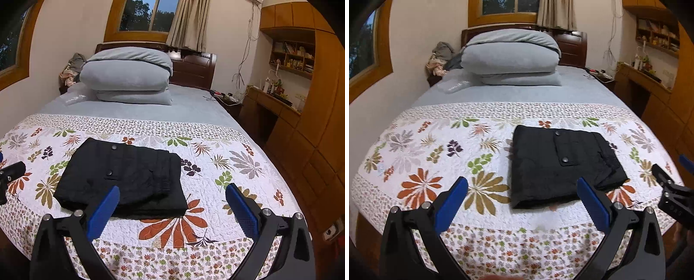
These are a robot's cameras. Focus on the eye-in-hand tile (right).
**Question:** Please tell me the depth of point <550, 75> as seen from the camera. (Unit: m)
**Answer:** 0.896 m

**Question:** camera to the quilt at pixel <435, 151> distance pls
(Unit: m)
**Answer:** 0.430 m

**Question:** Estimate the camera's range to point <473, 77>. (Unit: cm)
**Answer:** 94.8 cm

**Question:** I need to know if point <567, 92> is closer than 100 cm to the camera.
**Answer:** yep

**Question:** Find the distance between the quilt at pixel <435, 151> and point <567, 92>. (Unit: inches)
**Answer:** 34.1 in

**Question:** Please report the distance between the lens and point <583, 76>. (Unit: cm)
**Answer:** 124.6 cm

